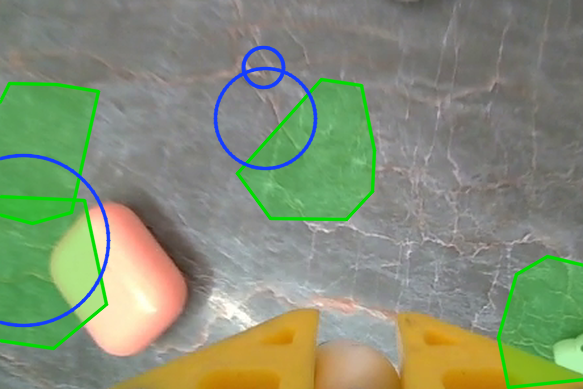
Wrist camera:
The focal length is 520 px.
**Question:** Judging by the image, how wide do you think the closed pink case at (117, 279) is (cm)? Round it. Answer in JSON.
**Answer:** {"estimate_cm": 6}

